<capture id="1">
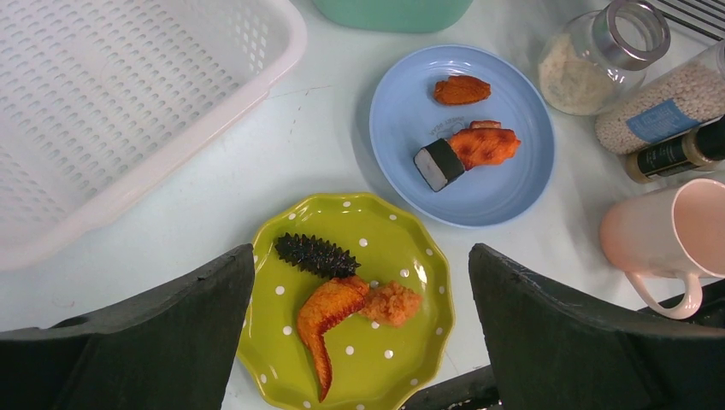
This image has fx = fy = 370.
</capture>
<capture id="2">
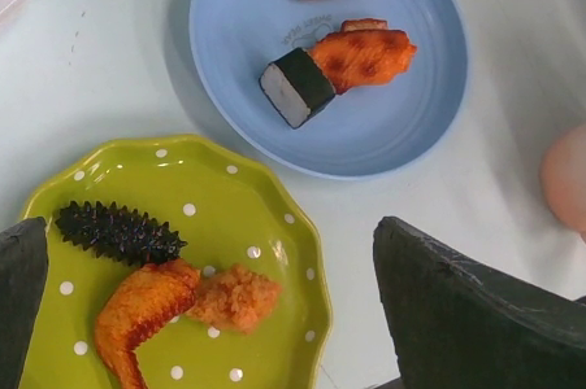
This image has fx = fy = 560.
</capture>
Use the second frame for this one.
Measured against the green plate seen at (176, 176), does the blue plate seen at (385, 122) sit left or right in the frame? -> right
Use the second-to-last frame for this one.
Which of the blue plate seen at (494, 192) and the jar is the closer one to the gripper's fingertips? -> the blue plate
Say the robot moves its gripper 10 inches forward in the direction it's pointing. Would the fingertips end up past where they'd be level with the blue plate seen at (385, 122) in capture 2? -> yes
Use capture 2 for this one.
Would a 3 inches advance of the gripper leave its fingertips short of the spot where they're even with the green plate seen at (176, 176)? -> yes
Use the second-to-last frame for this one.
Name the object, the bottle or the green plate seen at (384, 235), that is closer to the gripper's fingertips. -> the green plate
